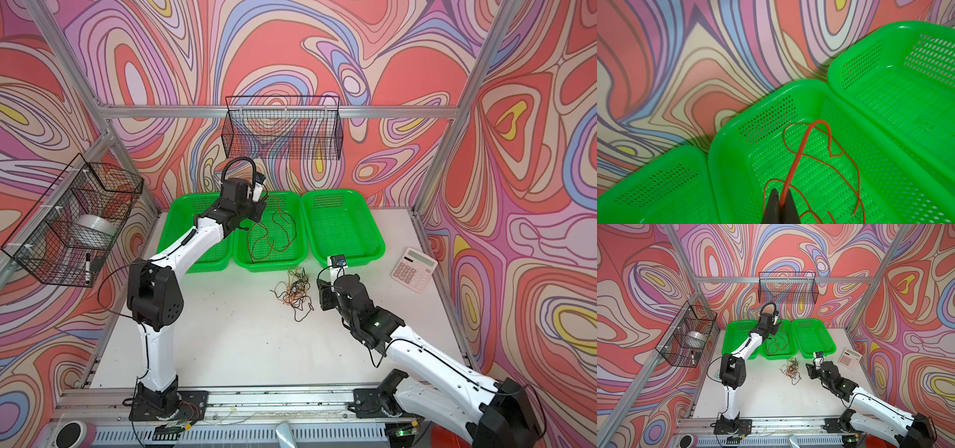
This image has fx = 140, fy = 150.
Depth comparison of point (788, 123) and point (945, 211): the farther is point (788, 123).
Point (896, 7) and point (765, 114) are 372 millimetres apart.
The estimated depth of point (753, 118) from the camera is 305 millimetres.
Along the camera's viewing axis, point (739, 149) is 319 millimetres out.
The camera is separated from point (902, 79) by 351 millimetres.
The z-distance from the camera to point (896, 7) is 327 millimetres.
